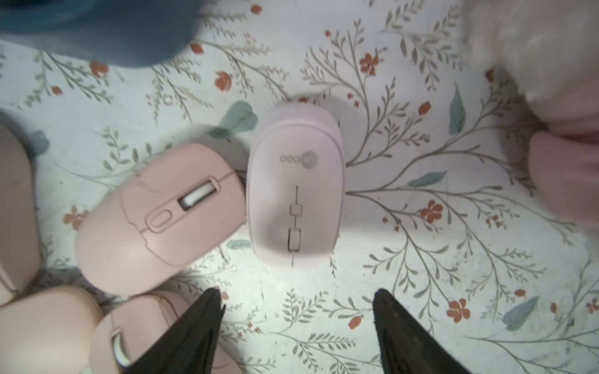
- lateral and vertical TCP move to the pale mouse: 0.2 cm left, 3.5 cm up
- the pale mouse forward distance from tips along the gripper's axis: 4.2 cm
